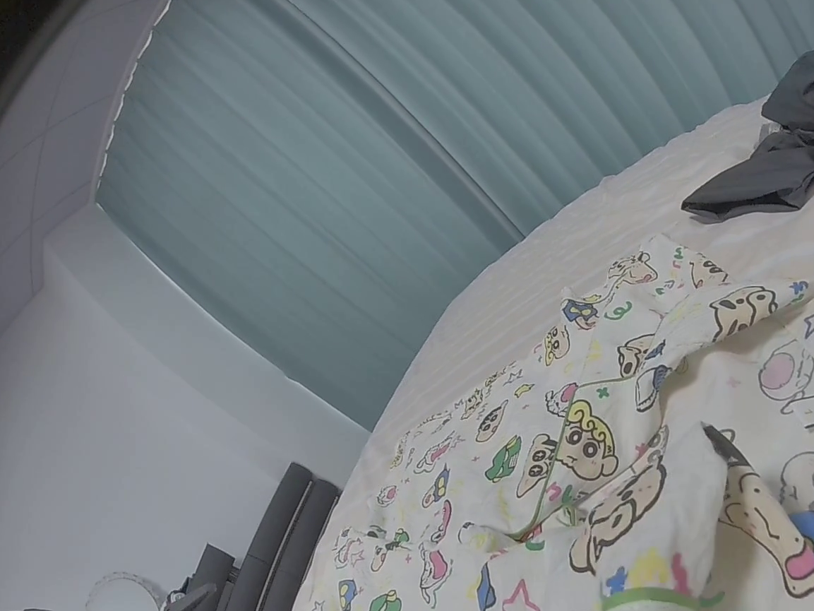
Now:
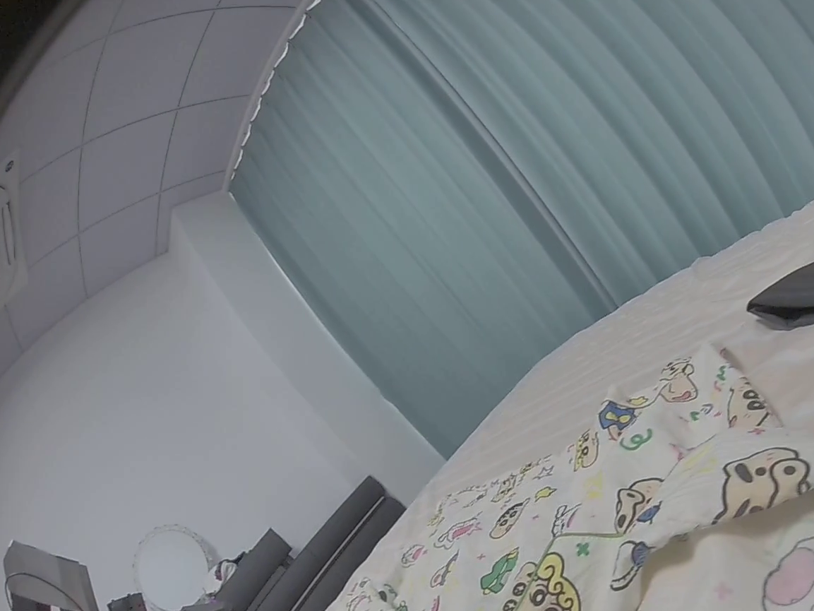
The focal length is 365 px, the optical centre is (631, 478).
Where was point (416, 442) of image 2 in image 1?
[332, 417]
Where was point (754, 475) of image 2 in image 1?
[736, 304]
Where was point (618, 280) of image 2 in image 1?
[521, 209]
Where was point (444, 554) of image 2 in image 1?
[428, 475]
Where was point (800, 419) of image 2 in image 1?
[751, 277]
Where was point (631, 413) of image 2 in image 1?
[590, 307]
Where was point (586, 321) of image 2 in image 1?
[493, 252]
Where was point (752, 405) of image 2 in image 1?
[713, 270]
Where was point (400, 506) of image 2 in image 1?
[333, 485]
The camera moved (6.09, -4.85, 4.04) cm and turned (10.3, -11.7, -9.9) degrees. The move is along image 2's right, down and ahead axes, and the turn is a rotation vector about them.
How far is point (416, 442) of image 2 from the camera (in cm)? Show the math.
In image 1: (332, 417)
Lens distortion: too large to triangulate
Depth by eye: about 223.3 cm
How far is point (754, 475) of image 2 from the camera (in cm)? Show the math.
In image 1: (736, 304)
Lens distortion: too large to triangulate
Depth by eye: about 15.0 cm
